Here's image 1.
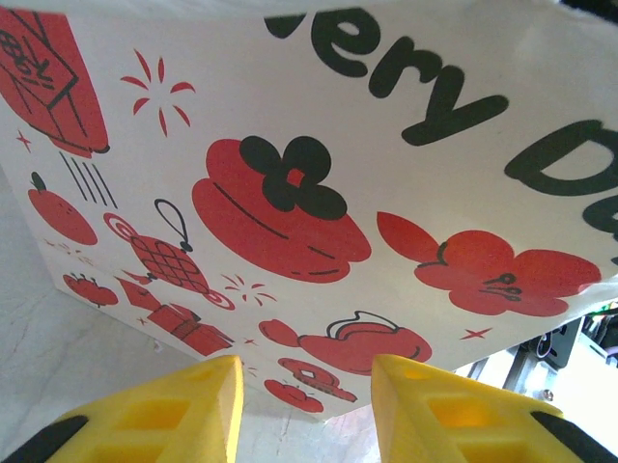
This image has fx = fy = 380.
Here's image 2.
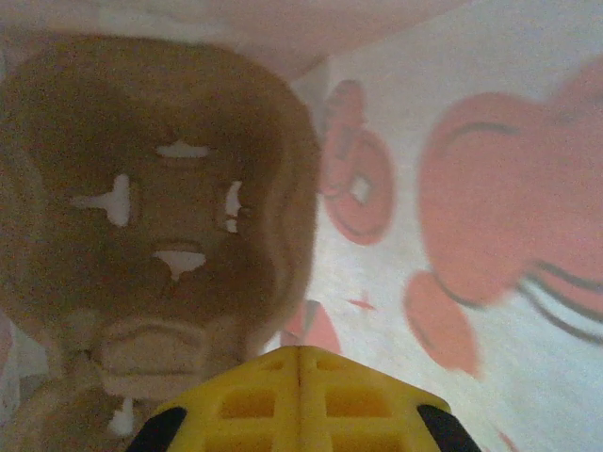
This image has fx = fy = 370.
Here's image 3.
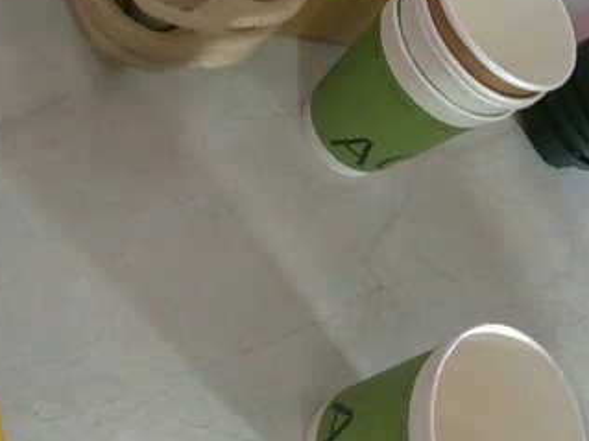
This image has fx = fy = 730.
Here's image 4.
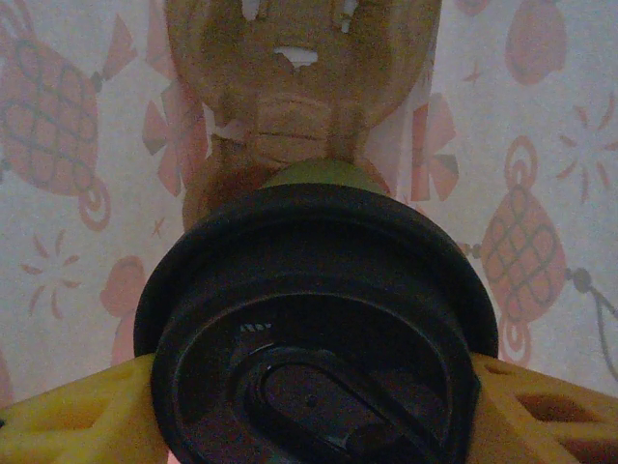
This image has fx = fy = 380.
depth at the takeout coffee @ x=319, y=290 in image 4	0.065 meters
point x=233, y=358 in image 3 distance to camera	0.361 meters
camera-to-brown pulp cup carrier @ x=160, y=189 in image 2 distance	0.147 meters
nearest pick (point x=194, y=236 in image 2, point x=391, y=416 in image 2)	Point x=391, y=416 in image 2
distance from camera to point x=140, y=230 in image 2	0.147 meters
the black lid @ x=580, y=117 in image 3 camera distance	0.493 meters
